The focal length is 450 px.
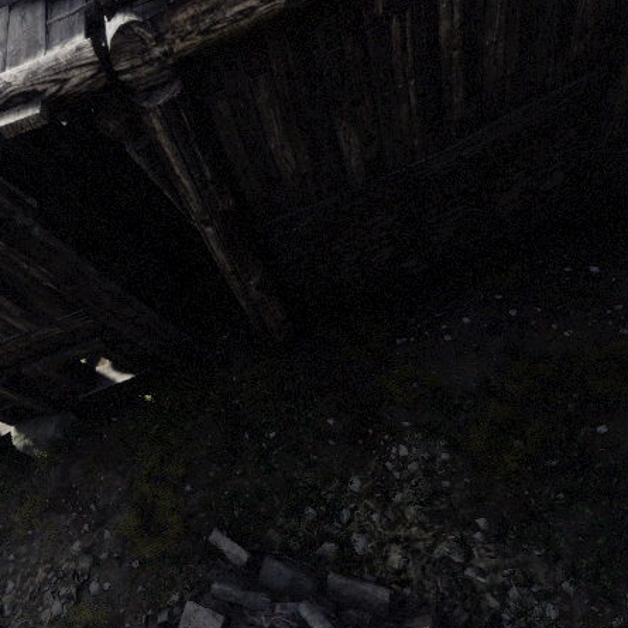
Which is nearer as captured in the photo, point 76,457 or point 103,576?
point 103,576

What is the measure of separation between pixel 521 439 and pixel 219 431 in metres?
4.16

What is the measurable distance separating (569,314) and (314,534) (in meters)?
4.61

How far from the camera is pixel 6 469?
24.8 ft

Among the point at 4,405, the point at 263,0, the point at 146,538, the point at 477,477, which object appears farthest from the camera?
the point at 4,405

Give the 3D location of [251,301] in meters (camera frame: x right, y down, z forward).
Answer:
(-0.90, -0.17, 6.28)

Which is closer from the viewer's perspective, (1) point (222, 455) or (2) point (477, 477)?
(2) point (477, 477)

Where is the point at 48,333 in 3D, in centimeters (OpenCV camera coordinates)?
(-379, 28, 608)

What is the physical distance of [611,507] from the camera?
5304mm

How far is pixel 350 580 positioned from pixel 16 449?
6.32 meters

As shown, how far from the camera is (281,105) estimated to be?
467cm

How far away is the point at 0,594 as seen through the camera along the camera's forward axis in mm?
6217

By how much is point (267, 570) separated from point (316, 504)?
3.34 ft

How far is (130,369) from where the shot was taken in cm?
722

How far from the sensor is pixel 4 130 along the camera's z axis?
12.3 ft

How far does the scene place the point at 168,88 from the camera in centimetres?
413

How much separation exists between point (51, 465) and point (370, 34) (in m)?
7.63

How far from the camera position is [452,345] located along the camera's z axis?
6.80 m

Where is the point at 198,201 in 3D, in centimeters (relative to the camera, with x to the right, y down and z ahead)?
(-130, -124, 490)

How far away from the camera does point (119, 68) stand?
3909 millimetres

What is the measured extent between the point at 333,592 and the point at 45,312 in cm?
506

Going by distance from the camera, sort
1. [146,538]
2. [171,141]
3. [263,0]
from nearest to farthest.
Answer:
1. [263,0]
2. [171,141]
3. [146,538]

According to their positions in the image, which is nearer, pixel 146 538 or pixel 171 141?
pixel 171 141
